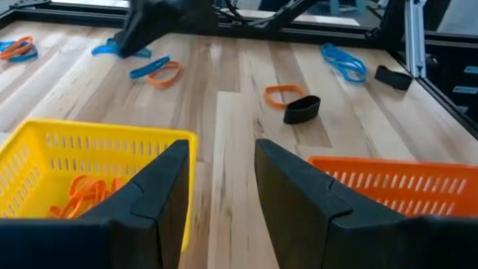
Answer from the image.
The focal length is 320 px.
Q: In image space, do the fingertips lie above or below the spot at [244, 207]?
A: above
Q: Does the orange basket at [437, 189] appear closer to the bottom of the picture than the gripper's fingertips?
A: yes
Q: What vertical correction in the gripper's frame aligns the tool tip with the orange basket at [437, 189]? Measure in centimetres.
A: 10.4 centimetres down
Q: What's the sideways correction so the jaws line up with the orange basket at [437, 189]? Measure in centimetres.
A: 18.9 centimetres to the right
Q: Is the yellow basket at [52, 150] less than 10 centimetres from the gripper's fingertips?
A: no
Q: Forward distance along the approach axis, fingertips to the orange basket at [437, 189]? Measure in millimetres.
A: 126 millimetres
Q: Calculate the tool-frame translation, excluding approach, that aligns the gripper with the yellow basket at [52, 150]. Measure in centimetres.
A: 14.0 centimetres to the left / 8.6 centimetres down
